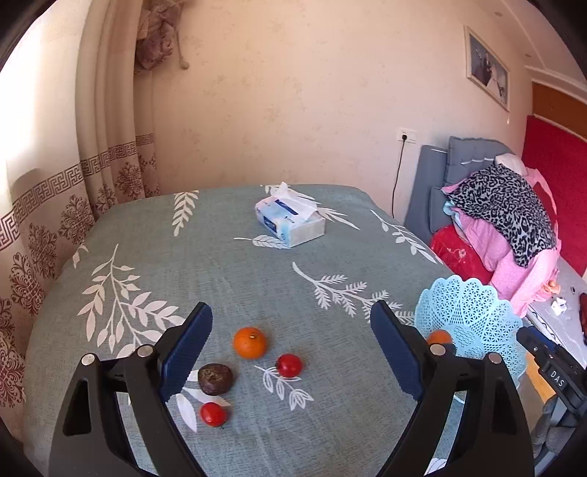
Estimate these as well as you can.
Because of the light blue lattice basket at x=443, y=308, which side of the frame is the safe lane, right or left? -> left
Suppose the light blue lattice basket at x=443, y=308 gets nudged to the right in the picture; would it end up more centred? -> no
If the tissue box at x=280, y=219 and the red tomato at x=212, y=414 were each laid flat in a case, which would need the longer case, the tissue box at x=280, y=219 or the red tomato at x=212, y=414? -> the tissue box
